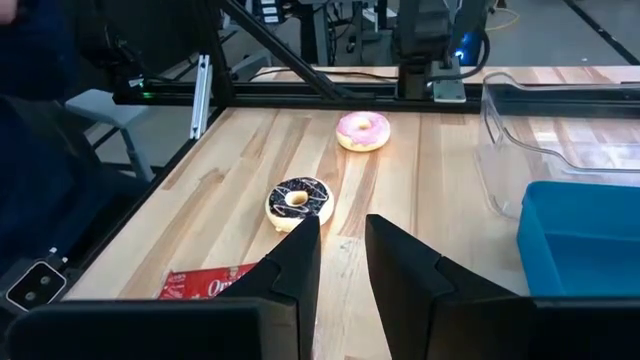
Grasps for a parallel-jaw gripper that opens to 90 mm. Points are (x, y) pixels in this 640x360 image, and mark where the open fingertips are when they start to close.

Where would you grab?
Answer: [[334, 138], [392, 135]]

